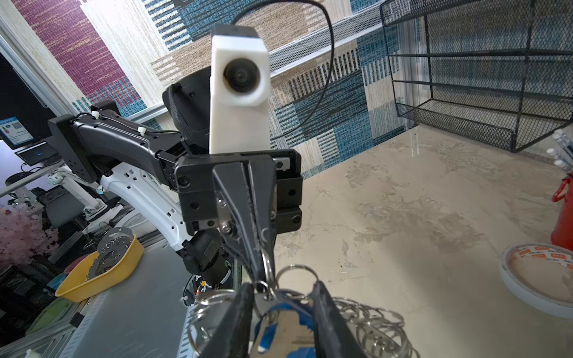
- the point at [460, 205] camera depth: 0.422 metres.
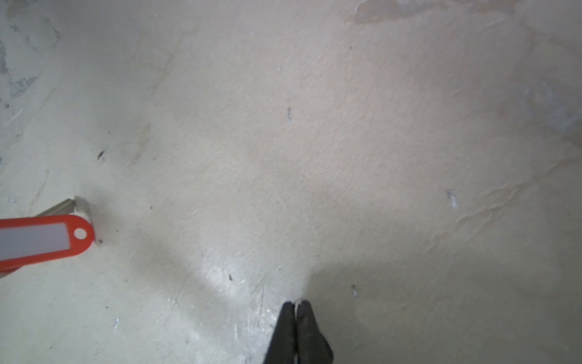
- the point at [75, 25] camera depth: 0.168 metres.
